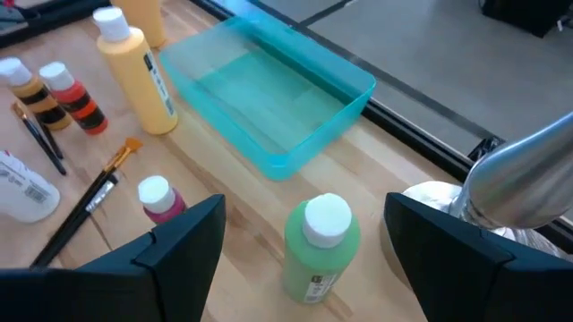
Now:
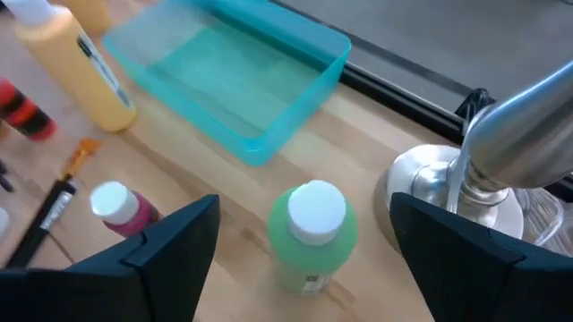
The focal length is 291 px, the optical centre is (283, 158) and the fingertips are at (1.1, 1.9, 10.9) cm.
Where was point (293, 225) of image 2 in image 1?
[306, 226]
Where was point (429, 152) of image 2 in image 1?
[437, 188]
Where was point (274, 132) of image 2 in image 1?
[296, 153]
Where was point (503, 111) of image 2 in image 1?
[502, 155]
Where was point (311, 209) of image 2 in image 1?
[323, 215]
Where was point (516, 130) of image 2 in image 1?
[509, 174]
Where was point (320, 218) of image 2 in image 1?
[330, 223]
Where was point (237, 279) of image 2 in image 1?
[249, 281]
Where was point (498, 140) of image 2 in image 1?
[494, 182]
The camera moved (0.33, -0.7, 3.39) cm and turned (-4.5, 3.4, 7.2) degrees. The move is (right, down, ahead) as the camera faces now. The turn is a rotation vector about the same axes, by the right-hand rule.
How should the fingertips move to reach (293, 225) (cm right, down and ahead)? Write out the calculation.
In image 1: (306, 226)
Lens distortion: small
With the camera's turn undone = (306, 226) rotated by (4.5, -3.4, -7.2) degrees = (295, 200)
Parallax in y = 200 − 225 = -25 px
Pixels from centre = 200 − 158 = 42 px
Depth = (focal length × move down − pixels from centre × move ahead) ÷ parallax = (291 × (-0.7) − 42 × 3.39) ÷ (-25) = (-203.7 − 142.38) ÷ (-25) = -346.08 ÷ (-25) = 13.8 cm
Right of the camera = (x − centre x) × depth ÷ focal length = (293 − 283) × 13.8 ÷ 291 = 0.5 cm
Down from the camera = (y − centre y) × depth ÷ focal length = (225 − 158) × 13.8 ÷ 291 = 3.2 cm
Offset = (right, down, depth) − fingertips = (0.5, 3.2, 13.8) − (1.1, 1.9, 10.9) = (-0.6, 1.3, 2.9) cm
Between the fingers? no
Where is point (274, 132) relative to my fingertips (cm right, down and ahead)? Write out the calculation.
In image 1: (296, 153)
Lens distortion: small
With the camera's turn undone = (296, 153) rotated by (4.5, -3.4, -7.2) degrees = (277, 130)
Parallax in x = 277 − 274 = 3 px, too small to triangulate
Depth by eye ≈ 29.4 cm
Right of the camera = (x − centre x) × depth ÷ focal length = (274 − 283) × 29.4 ÷ 291 = -0.9 cm
Down from the camera = (y − centre y) × depth ÷ focal length = (132 − 158) × 29.4 ÷ 291 = -2.6 cm
Offset = (right, down, depth) − fingertips = (-0.9, -2.6, 29.4) − (1.1, 1.9, 10.9) = (-2.0, -4.5, 18.5) cm
Between the fingers? no
